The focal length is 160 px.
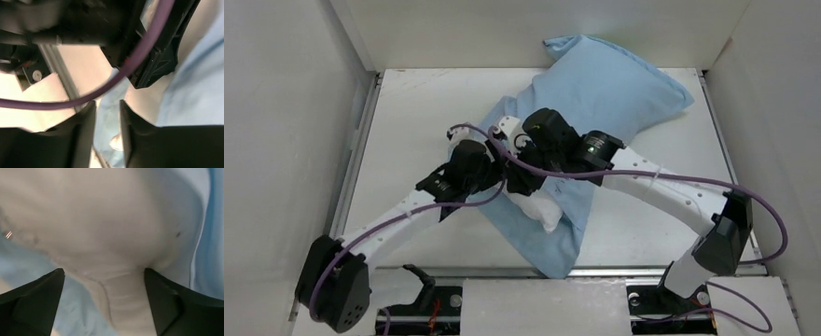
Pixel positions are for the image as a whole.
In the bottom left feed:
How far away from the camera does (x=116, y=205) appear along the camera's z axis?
0.131m

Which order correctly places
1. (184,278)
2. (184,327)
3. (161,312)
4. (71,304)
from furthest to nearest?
(71,304), (184,278), (161,312), (184,327)

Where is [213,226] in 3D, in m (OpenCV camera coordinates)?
(0.085, -0.022, 0.132)

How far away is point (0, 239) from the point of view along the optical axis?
0.196m

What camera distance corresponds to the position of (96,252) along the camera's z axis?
15.1cm

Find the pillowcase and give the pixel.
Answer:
(221, 216)

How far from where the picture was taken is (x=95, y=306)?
28.4cm

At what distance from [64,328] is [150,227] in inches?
8.74

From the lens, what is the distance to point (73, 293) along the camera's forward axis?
25.8cm

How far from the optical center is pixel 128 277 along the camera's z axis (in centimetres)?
15.5

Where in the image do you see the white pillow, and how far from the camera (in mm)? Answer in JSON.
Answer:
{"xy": [100, 216], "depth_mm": 139}

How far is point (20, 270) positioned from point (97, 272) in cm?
12.2

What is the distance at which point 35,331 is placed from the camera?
0.093m

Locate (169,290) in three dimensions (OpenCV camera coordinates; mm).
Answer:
(33, 22, 90)

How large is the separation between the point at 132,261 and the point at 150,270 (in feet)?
0.064

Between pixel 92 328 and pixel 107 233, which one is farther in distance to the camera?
pixel 92 328

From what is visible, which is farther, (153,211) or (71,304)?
(71,304)

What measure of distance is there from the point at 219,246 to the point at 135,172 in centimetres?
9.3

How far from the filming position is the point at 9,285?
206 millimetres
